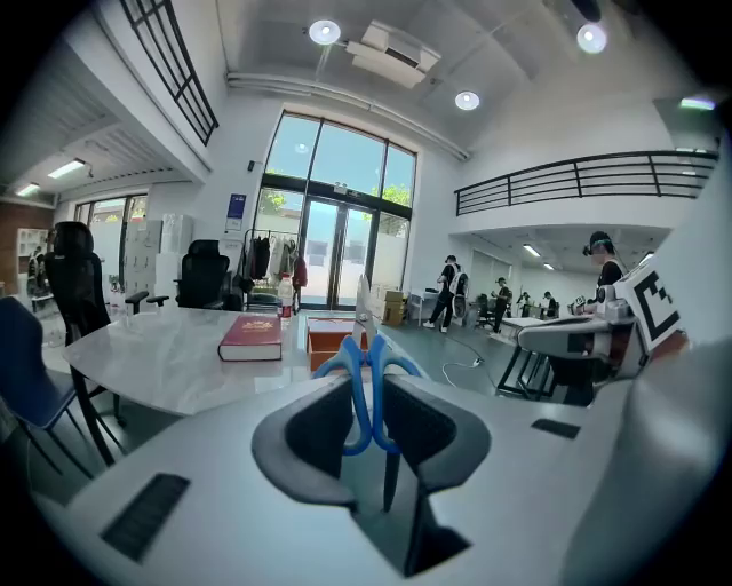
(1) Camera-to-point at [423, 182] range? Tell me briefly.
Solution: 385cm or so.
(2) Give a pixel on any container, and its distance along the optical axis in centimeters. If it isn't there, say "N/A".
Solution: [333, 339], 55cm
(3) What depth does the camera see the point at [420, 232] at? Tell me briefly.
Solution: 402cm, roughly.
